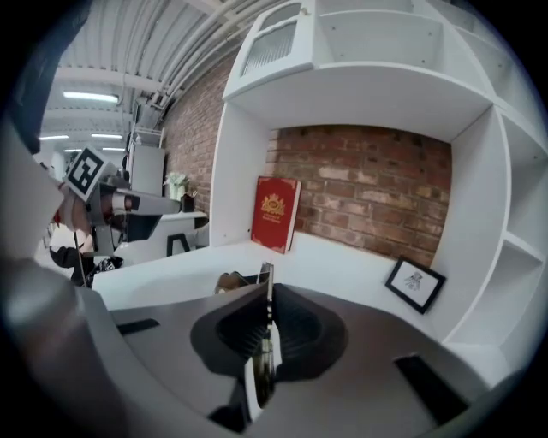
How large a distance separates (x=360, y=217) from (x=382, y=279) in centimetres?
23.2

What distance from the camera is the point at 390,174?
0.353 metres

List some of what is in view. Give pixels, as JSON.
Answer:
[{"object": "clip", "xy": [267, 281]}]

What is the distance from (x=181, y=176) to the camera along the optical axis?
914mm

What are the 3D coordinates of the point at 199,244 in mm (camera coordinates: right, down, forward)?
(-534, 182, 828)

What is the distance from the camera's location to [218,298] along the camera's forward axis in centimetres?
7.6

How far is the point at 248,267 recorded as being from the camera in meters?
0.356

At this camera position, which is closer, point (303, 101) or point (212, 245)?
point (303, 101)

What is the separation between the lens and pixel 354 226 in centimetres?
44.2

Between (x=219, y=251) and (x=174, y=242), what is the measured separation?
59.3 cm

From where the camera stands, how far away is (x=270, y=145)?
60.3cm

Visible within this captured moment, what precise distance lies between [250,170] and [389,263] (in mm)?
599

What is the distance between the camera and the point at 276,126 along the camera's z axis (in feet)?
1.570

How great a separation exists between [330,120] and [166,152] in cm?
261.1

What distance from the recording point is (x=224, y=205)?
0.430 metres

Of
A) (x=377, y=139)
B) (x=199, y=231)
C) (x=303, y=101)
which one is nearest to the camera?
(x=303, y=101)

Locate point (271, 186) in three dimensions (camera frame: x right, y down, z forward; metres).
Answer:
(-0.013, -0.119, 0.462)
